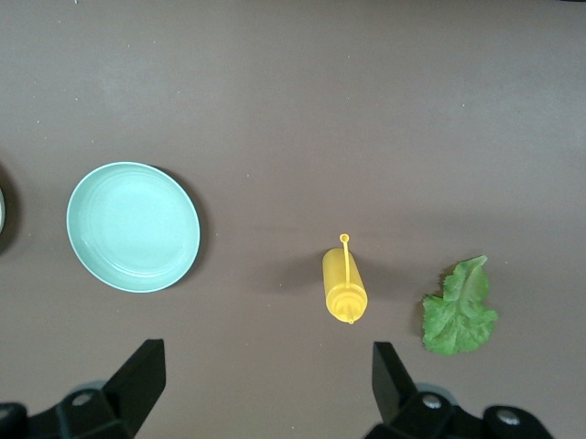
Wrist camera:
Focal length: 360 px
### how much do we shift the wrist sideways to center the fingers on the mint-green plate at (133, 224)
232 mm to the left

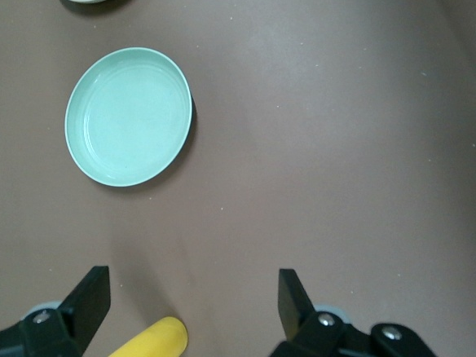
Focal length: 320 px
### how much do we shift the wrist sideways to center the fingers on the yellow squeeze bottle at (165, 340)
47 mm to the left

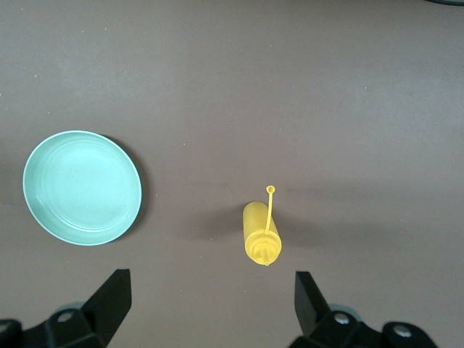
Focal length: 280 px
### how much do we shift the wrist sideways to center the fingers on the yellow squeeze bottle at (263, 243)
51 mm to the right

